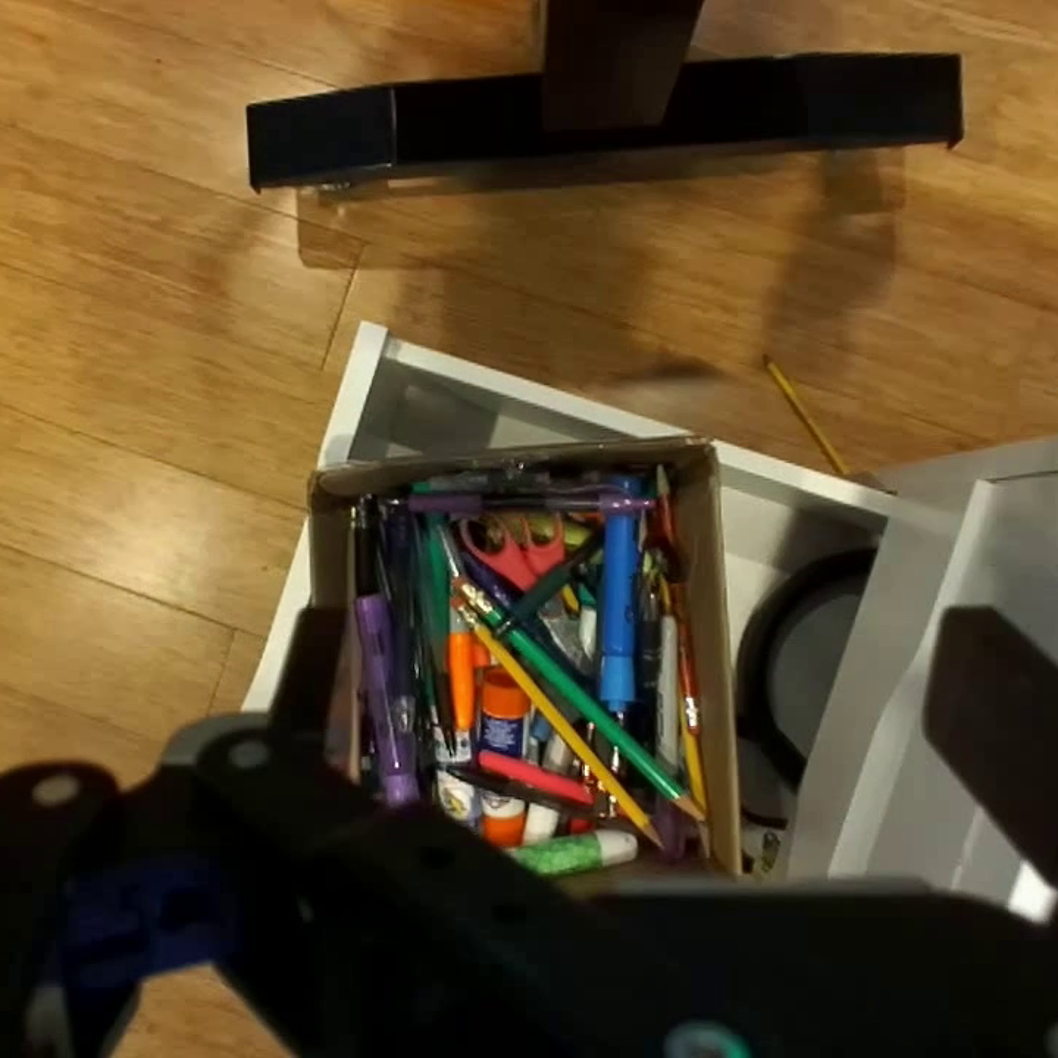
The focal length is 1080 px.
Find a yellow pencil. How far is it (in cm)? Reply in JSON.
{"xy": [507, 659], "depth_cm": 55.4}
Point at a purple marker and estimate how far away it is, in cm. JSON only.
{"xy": [369, 604], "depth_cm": 54.9}
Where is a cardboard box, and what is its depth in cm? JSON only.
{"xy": [344, 482], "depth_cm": 54.0}
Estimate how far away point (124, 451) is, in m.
1.098
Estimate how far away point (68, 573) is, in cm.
110.3
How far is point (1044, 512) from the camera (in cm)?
41.7
